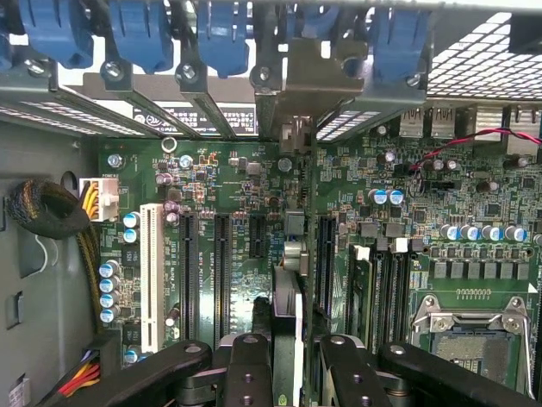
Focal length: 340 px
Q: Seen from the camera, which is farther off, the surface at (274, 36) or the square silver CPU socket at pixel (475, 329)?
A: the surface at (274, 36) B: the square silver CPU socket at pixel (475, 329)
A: B
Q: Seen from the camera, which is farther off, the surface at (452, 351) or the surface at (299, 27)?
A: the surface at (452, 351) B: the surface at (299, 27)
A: A
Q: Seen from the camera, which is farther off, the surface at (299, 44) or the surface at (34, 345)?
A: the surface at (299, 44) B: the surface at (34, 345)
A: B
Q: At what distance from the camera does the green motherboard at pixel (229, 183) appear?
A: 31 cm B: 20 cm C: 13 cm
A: B
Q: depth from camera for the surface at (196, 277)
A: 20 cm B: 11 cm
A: A
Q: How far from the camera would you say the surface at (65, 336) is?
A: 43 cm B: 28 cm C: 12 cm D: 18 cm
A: D
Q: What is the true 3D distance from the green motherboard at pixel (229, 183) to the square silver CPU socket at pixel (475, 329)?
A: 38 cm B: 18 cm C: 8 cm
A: B
